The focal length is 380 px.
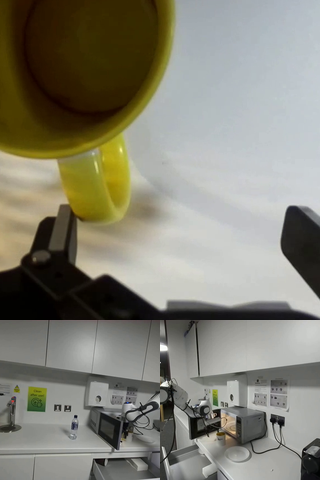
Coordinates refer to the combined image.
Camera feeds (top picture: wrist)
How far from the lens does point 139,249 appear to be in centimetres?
22.6

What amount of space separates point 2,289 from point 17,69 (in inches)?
4.88

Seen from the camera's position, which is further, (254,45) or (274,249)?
(274,249)

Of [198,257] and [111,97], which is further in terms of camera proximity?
[198,257]

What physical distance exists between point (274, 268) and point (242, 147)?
73 mm

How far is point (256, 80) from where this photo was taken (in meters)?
0.203

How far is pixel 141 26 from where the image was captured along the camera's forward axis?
0.648 ft

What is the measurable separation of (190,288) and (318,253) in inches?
4.14

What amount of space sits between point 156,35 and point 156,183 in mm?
79

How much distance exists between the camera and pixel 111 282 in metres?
0.094

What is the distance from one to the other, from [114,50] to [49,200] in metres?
0.094

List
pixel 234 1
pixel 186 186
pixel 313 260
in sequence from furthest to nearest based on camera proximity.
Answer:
pixel 186 186 → pixel 234 1 → pixel 313 260

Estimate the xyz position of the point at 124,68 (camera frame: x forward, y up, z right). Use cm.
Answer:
(20.2, 4.8, -1.9)

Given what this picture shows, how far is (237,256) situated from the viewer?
22.5 cm

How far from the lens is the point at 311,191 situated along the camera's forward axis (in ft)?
0.707

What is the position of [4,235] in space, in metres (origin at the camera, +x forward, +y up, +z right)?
(0.227, -0.047, -0.098)

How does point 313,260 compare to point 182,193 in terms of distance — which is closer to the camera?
point 313,260

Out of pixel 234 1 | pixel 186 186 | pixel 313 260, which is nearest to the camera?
pixel 313 260

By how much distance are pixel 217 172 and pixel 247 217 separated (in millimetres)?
31

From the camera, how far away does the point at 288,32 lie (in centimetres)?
19.8

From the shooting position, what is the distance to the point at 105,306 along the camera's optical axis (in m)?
0.086

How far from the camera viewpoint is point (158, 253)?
226 mm

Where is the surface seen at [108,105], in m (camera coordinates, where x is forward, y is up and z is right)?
(0.207, 0.030, -0.029)
